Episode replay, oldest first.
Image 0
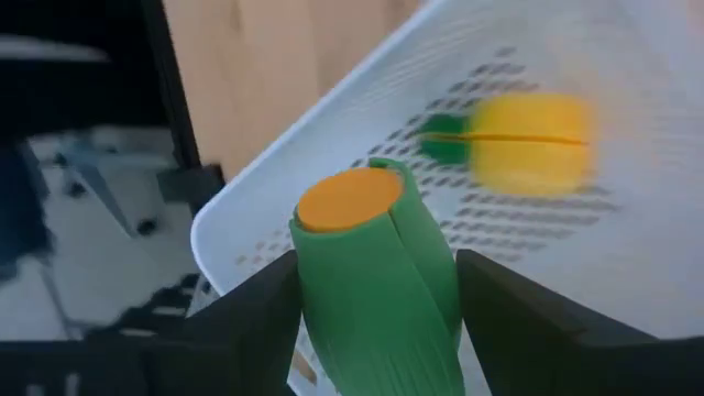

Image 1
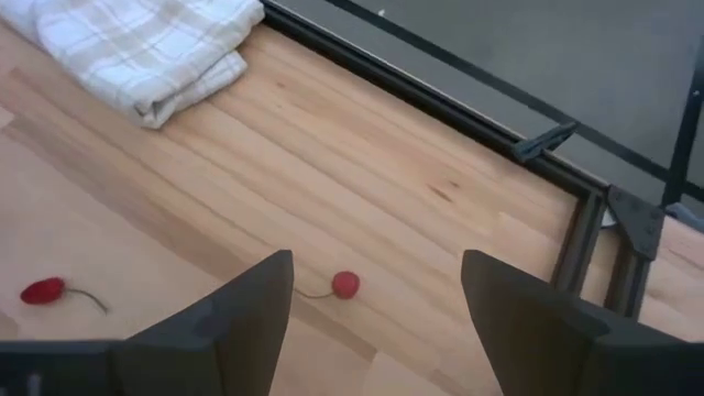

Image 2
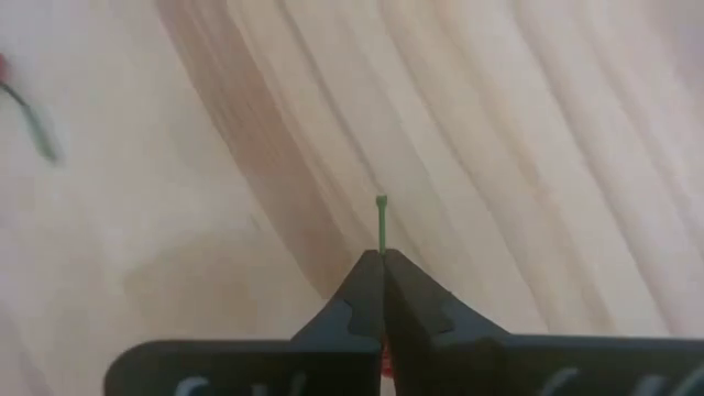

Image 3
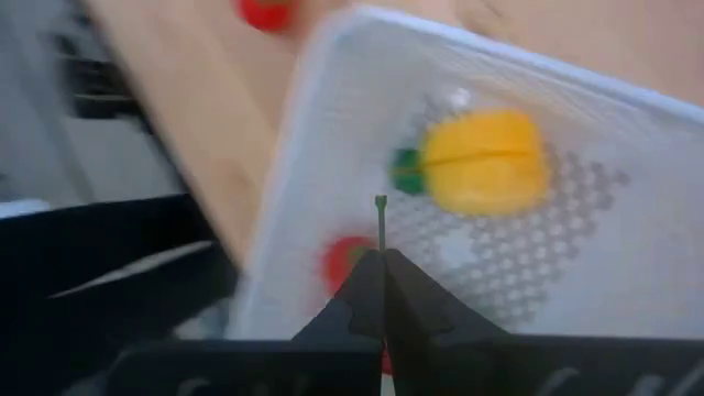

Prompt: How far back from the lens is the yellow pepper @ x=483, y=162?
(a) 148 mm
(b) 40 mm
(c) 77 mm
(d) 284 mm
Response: (a) 148 mm

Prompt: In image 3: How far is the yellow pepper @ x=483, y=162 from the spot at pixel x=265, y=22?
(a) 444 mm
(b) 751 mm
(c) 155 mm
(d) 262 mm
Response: (c) 155 mm

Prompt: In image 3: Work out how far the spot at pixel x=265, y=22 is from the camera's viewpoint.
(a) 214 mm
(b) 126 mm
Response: (a) 214 mm

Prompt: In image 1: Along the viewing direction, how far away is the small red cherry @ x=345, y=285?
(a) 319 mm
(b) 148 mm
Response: (a) 319 mm

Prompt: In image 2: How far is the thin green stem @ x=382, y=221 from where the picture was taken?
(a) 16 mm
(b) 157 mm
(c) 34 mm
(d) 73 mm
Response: (b) 157 mm

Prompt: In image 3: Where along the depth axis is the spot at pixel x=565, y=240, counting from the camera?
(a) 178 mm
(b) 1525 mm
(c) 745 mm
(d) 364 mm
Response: (a) 178 mm

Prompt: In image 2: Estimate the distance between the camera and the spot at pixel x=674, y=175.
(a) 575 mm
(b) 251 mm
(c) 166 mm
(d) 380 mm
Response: (c) 166 mm

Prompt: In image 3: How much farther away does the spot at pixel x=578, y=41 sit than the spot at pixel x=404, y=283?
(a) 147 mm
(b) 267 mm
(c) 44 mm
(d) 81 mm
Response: (d) 81 mm

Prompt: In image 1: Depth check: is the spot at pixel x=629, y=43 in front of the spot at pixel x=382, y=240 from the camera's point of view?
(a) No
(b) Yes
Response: (a) No

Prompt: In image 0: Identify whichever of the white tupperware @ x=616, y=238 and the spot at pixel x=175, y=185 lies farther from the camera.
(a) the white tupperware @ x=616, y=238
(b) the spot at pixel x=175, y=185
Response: (b) the spot at pixel x=175, y=185

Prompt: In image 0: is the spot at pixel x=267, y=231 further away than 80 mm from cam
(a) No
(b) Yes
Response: (b) Yes

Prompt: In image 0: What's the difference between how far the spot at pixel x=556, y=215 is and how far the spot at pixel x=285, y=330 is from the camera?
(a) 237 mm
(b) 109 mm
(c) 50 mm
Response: (b) 109 mm

